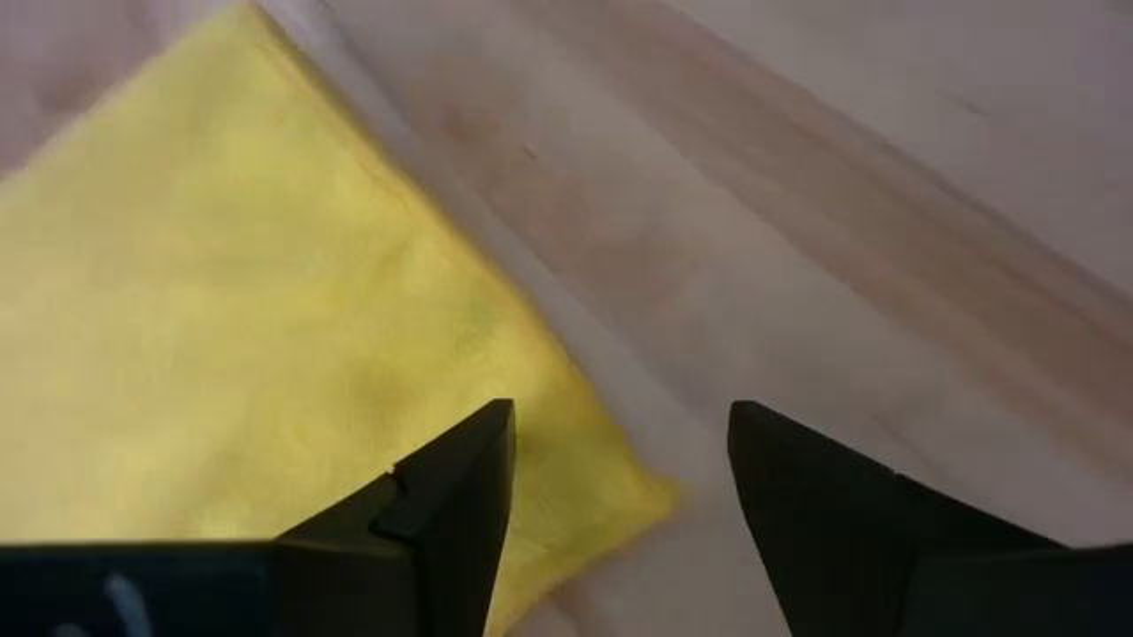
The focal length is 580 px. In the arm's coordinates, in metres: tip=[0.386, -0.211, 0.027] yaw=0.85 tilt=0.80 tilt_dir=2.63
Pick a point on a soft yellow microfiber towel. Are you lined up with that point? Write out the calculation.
Soft yellow microfiber towel: at (261, 324)
Going straight down, the gripper lands at: (631, 436)
Error right in the picture ≈ -0.093 m
Error up in the picture ≈ 0.034 m
Picture right, in the arm's axes = (cos(yaw), sin(yaw)) = (cos(0.85), sin(0.85)) = (0.660, 0.751)
Picture up, in the arm's axes = (-sin(yaw), cos(yaw)) = (-0.751, 0.660)
Move = error right × picture right + error up × picture up = -0.093 × (0.660, 0.751) + 0.034 × (-0.751, 0.660) = (-0.087, -0.047) m
Target = tip + move = (0.386, -0.211) + (-0.087, -0.047) = (0.299, -0.258) m
Distance to move = √((-0.087)² + (-0.047)²) = 0.099 m
Lined up (within 0.02 m)? 0.099 ≥ 0.02, so no
